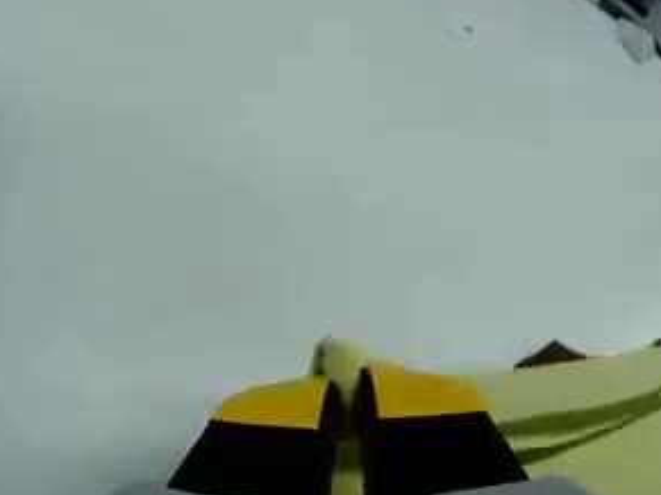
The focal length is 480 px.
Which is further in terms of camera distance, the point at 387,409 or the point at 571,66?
the point at 571,66

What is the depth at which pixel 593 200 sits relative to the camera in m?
0.333

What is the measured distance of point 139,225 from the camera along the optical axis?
0.158 metres

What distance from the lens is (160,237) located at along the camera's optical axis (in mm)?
160

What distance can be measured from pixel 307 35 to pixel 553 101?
265 millimetres

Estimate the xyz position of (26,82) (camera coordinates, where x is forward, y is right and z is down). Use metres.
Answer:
(0.160, -0.126, -0.061)

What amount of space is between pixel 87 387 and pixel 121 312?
0.089 ft

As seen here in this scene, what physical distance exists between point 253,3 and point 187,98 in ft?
0.342

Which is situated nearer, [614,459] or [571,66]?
[614,459]

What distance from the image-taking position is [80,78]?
0.175m

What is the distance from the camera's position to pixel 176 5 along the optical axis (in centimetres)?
22.7

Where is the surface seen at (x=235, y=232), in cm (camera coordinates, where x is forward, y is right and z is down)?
(17.7, -3.5, -0.5)

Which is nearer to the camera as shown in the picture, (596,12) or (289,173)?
(289,173)

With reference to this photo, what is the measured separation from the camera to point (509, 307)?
8.79 inches

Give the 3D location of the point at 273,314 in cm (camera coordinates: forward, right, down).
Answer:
(16.6, -2.0, 2.4)

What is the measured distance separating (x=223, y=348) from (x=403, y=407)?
0.075m

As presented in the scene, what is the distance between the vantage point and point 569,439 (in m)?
0.181

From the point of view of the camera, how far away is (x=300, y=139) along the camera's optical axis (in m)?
0.218

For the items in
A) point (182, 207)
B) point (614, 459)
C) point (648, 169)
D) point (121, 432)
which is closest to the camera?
point (121, 432)

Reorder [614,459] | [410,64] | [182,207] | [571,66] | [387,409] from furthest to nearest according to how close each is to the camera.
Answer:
[571,66] > [410,64] > [614,459] > [182,207] > [387,409]

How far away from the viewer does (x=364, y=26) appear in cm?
30.7

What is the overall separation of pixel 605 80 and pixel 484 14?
24.9cm

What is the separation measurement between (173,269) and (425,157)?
155mm
